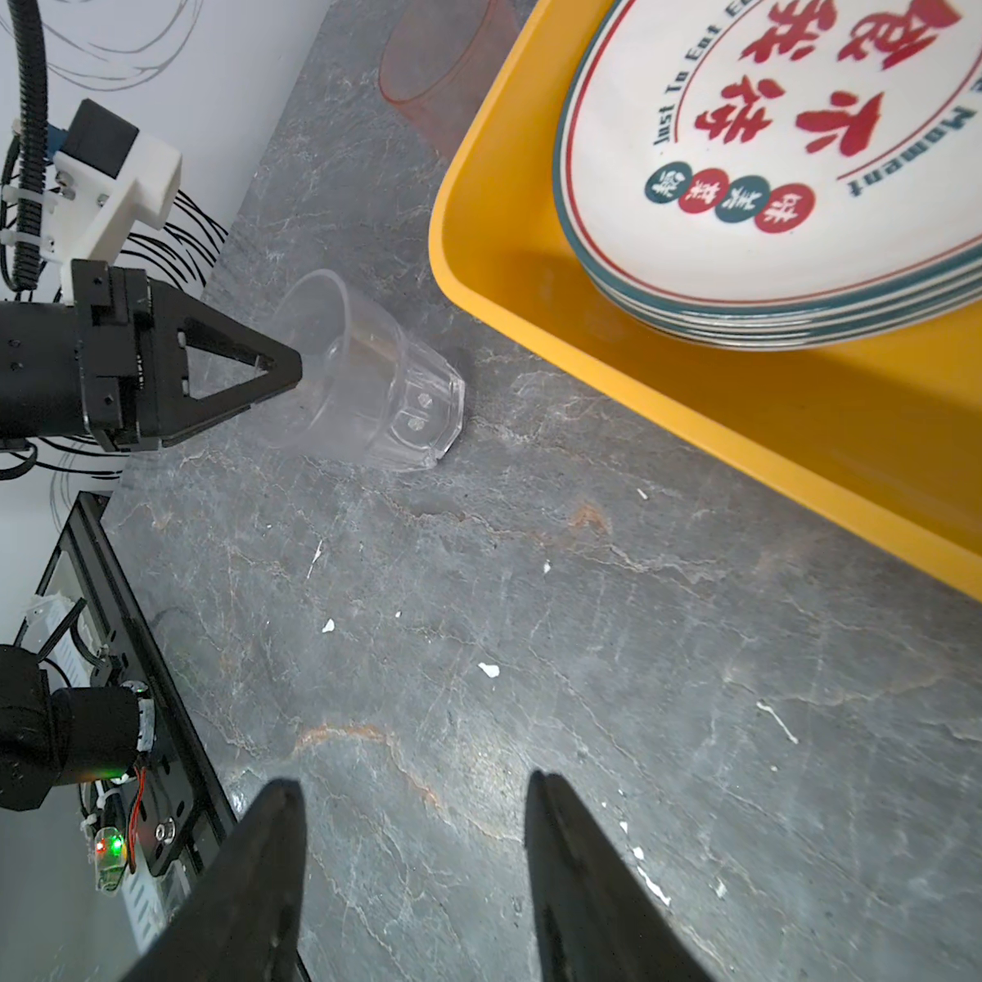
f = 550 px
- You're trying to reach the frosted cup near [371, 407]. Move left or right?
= left
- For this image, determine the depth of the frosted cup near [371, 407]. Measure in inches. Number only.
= 10.6
